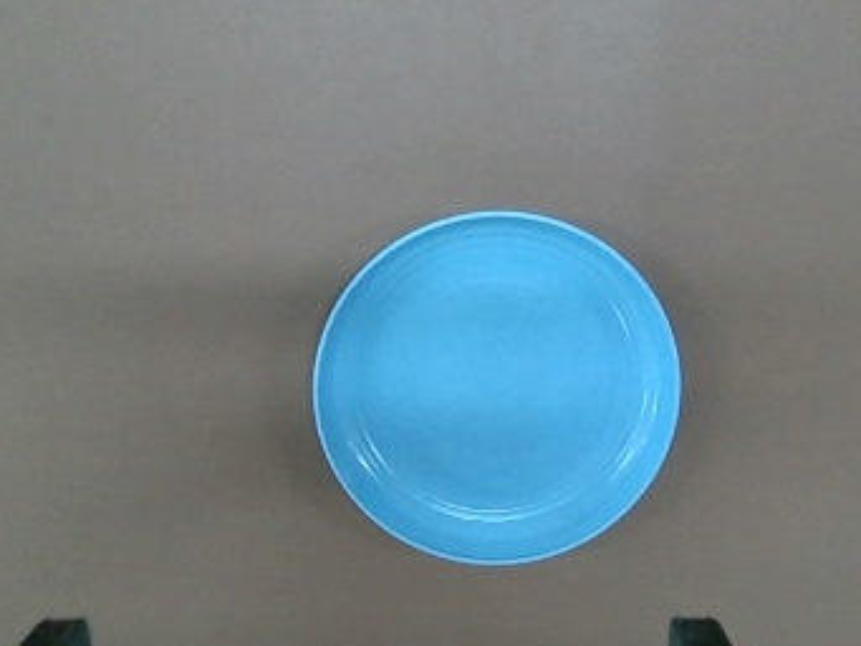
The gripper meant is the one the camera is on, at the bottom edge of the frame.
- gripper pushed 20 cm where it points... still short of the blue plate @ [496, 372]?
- yes
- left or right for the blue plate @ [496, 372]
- Right, judging by the image.
